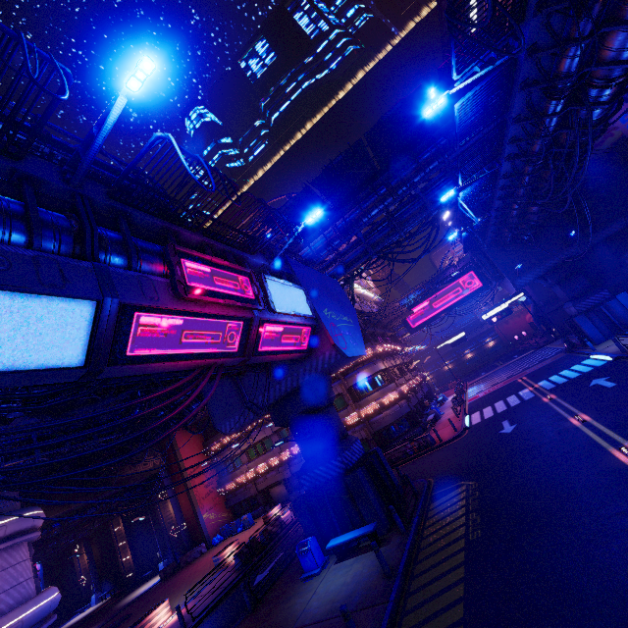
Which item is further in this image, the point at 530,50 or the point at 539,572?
the point at 530,50

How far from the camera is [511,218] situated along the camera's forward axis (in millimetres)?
22000

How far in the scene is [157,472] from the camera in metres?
34.3

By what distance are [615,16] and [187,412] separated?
28.6m

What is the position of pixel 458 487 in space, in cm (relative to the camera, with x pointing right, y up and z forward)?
(677, -810, 1468)

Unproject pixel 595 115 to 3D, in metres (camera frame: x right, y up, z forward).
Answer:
(11.39, 8.05, 12.73)

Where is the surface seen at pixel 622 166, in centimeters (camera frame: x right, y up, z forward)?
(2689, 1287, 2736)

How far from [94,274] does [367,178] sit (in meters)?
21.2

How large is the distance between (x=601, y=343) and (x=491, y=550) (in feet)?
82.7

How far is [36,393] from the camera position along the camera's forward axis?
6340mm

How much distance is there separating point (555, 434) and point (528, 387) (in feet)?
43.9

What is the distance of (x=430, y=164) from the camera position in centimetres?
2241

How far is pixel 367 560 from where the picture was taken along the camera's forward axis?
12.2 metres

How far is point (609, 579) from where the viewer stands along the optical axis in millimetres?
6461

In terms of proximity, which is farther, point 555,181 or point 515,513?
point 555,181

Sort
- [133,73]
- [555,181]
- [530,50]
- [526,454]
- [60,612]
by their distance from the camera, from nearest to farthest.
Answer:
[133,73]
[530,50]
[526,454]
[555,181]
[60,612]

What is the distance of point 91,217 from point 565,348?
132 feet

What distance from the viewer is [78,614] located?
1426 inches

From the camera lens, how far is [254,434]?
35625 millimetres

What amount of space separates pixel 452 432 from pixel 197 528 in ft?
91.5

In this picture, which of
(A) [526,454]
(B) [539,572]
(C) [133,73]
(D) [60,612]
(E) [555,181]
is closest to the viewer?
(C) [133,73]

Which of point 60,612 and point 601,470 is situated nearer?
point 601,470

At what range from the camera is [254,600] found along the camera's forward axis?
1485cm
